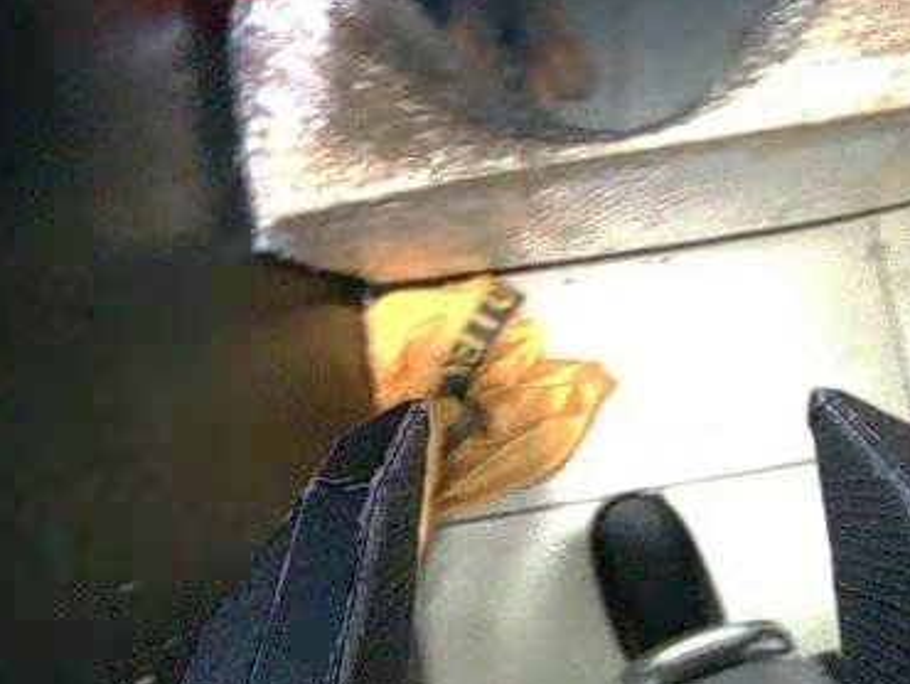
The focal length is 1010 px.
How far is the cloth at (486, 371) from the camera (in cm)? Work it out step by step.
Physical size ≈ 13.9 cm
Edges: (448, 285), (536, 483)
Size in the image = √((536 - 448)² + (483 - 285)²) = 217 px
Distance from the camera = focal length · physical size / size in the image = 1010 · 13.9 / 217 = 64.7 cm
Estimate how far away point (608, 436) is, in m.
0.659
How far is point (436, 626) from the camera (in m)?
0.653
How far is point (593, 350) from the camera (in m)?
0.666
